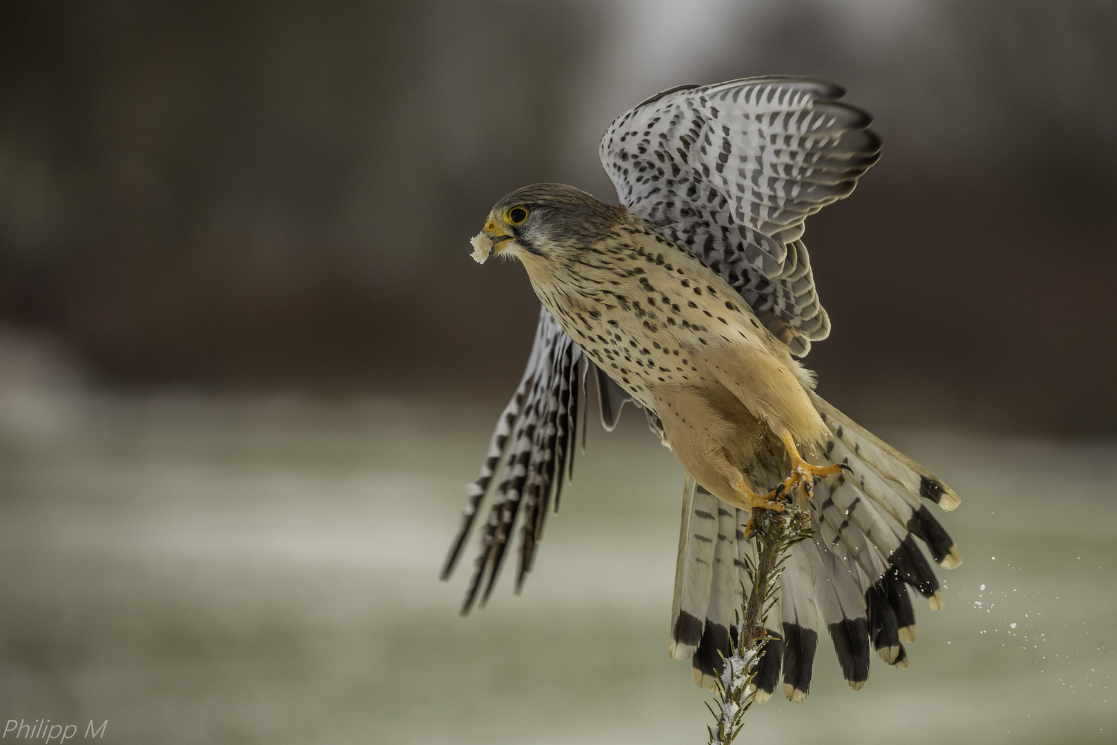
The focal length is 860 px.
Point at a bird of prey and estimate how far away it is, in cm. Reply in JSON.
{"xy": [715, 371], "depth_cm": 45.9}
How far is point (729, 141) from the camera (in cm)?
45.9
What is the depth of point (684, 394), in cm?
47.3
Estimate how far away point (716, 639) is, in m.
0.53
